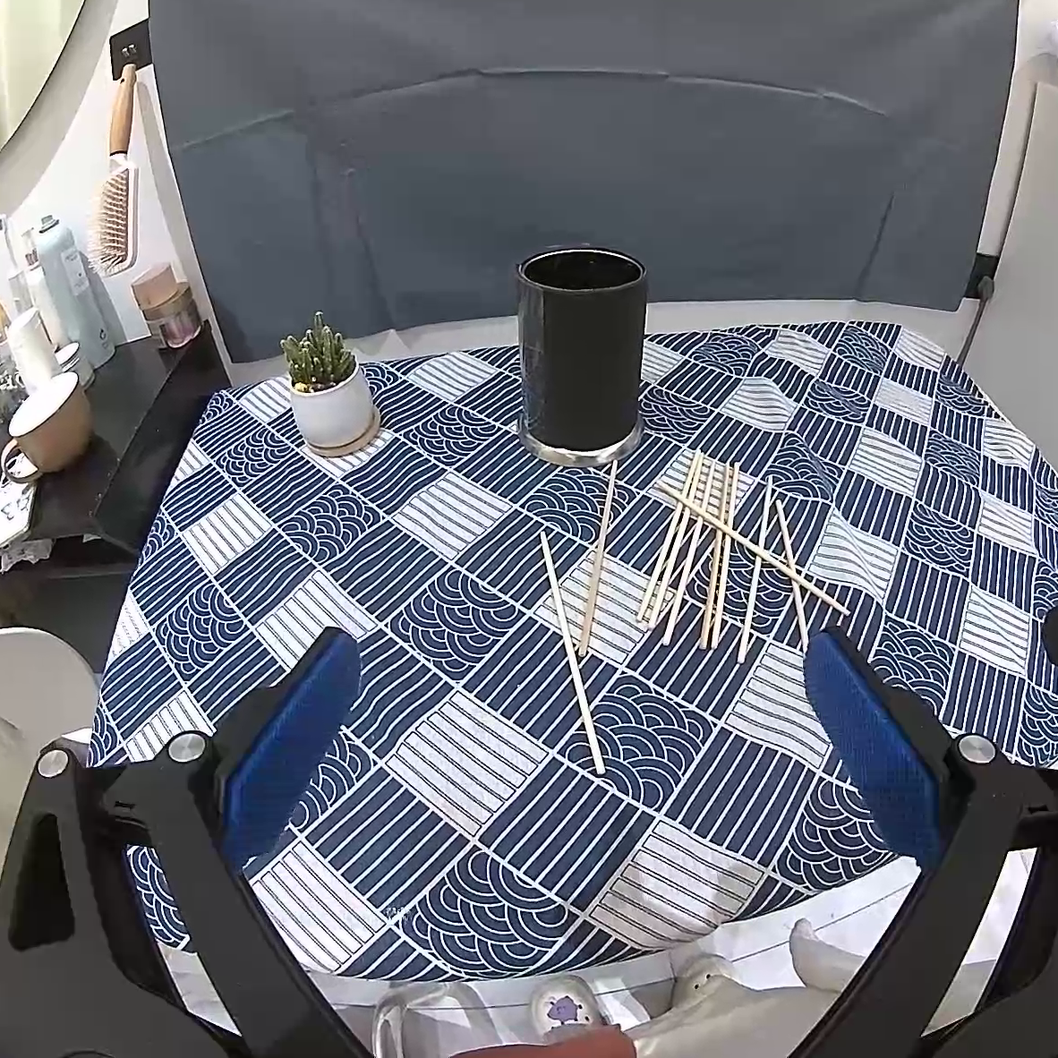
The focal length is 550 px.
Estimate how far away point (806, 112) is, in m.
0.533
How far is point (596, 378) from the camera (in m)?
0.435
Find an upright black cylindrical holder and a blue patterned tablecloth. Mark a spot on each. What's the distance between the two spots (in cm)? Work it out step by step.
Upright black cylindrical holder: pixel (579, 356), depth ≈ 41.8 cm
Blue patterned tablecloth: pixel (421, 755), depth ≈ 29.1 cm
Offset across the image ≈ 27.6 cm
Depth offset = 41.8 - 29.1 = 12.7 cm
Distance = √(offset across the image² + depth offset²) = √(27.6² + 12.7²) = 30.4 cm
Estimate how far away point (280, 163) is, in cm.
47.5
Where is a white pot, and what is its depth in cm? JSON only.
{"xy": [327, 396], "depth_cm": 44.5}
